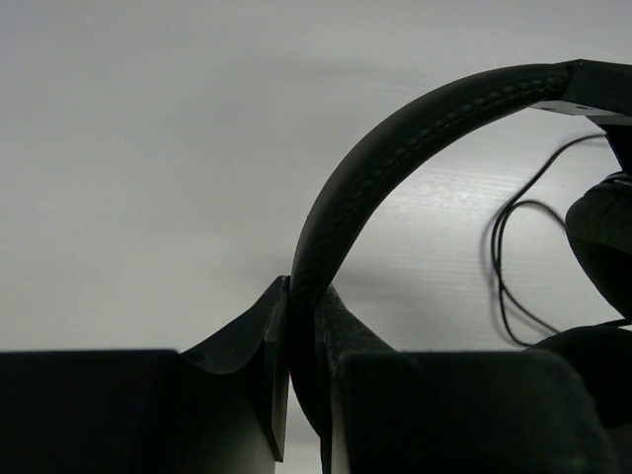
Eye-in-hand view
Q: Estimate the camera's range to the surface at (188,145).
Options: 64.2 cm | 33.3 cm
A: 33.3 cm
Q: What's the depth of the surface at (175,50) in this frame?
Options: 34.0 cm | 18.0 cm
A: 34.0 cm
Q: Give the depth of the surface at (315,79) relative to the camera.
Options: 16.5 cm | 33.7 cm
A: 33.7 cm
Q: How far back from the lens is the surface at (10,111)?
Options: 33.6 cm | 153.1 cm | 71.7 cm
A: 33.6 cm
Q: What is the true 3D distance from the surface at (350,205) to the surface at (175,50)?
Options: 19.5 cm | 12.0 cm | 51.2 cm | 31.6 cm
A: 31.6 cm
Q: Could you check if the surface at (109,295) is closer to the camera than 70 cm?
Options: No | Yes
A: Yes
